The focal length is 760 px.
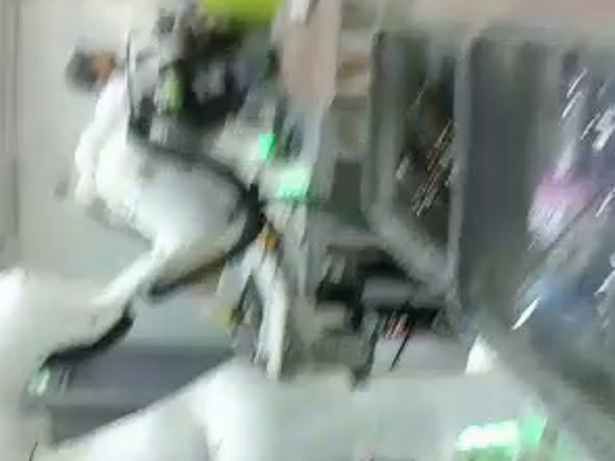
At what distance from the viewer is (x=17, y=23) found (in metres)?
4.776

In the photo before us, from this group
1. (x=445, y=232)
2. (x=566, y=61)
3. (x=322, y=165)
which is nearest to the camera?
(x=566, y=61)

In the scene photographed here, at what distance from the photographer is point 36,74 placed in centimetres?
485.9

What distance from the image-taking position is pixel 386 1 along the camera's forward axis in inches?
91.85

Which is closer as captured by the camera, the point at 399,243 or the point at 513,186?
the point at 513,186

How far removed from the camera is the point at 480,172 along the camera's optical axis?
1.823 feet

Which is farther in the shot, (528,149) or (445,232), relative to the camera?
(445,232)

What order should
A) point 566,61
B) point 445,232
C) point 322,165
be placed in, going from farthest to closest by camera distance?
point 322,165, point 445,232, point 566,61

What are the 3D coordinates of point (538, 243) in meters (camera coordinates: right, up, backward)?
(0.182, -0.008, -0.573)

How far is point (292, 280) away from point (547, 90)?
1.851 metres

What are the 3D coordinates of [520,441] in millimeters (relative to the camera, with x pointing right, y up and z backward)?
(269, -255, -886)

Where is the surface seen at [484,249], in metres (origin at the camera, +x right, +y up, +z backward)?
(0.137, -0.013, -0.573)

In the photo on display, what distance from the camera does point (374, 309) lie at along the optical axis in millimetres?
2273

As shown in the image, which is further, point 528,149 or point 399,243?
point 399,243

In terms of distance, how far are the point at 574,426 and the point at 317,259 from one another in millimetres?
1883

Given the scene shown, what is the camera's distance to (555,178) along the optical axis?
0.548 m

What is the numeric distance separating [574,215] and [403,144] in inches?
12.73

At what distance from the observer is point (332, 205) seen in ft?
7.013

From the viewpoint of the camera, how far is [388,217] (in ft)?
2.754

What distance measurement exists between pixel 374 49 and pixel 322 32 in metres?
1.504

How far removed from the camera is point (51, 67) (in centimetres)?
486.3

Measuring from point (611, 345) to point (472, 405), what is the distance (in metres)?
0.429

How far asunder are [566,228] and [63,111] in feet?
15.833
